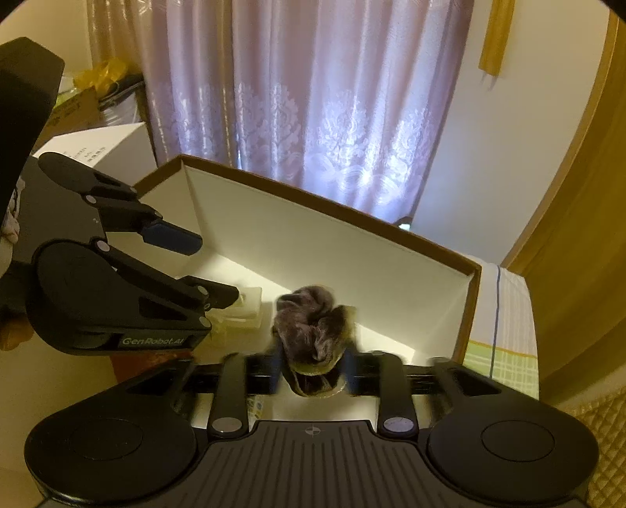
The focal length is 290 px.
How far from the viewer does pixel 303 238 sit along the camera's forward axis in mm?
214

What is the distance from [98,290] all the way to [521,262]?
1.315 feet

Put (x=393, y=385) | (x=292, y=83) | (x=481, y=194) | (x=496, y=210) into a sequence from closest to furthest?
(x=393, y=385)
(x=496, y=210)
(x=481, y=194)
(x=292, y=83)

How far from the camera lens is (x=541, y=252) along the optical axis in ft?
0.904

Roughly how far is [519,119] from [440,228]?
48.6cm

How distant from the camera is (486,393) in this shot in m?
0.066

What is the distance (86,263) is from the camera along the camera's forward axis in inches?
3.64

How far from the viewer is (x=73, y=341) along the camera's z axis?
7.6 cm

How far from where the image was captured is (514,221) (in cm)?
31.3

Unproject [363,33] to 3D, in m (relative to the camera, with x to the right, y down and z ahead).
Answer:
(0.179, -0.826, 0.761)

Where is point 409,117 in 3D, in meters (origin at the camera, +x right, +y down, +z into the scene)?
(0.365, -0.575, 0.951)

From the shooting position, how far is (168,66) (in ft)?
3.230

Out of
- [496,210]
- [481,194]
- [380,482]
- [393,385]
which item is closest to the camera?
[380,482]

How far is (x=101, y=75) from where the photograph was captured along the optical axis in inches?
33.53

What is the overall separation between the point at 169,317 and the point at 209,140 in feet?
4.268

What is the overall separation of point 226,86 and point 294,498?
1307 millimetres

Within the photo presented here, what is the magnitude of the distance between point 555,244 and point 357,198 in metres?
1.108

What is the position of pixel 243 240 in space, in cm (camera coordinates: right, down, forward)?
(-6.2, -2.6, 25.7)

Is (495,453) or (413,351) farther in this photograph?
(413,351)

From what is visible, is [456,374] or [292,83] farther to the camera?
[292,83]

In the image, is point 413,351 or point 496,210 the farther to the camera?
point 496,210

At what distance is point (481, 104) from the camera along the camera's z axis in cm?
49.6

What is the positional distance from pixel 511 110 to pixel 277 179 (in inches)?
43.64
